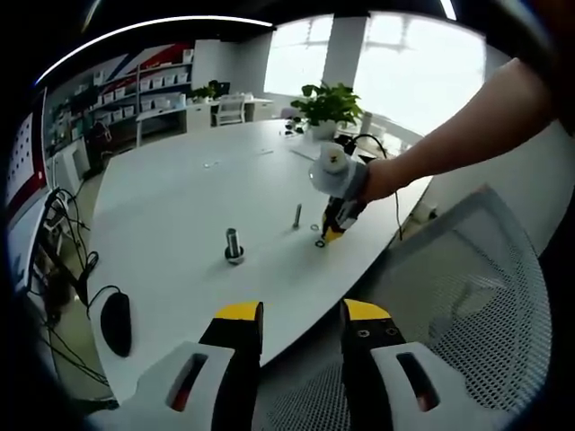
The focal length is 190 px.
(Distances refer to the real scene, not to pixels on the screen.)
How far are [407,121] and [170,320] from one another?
2.947 meters

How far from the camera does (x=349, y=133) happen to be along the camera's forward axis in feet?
4.429

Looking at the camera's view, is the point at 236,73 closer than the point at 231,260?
No

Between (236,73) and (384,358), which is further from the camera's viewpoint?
(236,73)

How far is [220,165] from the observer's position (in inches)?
24.54

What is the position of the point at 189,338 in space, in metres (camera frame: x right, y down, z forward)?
(-0.160, 0.175, 0.203)

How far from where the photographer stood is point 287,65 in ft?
10.314

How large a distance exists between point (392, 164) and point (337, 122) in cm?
89.0

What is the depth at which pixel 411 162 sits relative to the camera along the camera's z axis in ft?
0.785

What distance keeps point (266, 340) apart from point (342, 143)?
1.083 meters

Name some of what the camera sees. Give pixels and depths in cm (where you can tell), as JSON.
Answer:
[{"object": "mesh chair", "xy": [467, 314]}, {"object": "stud", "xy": [297, 215], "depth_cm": 40.2}, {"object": "black mouse", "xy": [117, 323]}, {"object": "potted plant", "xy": [328, 106], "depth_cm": 96.5}, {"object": "thick bolt", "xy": [234, 247], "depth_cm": 30.6}]

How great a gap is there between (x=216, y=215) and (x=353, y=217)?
0.993 ft

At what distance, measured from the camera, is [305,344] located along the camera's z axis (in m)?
0.240

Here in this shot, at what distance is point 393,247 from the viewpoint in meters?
0.402

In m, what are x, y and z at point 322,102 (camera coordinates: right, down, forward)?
(0.146, -0.687, 0.968)

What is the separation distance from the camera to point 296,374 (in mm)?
197

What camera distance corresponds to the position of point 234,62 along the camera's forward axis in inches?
169.80
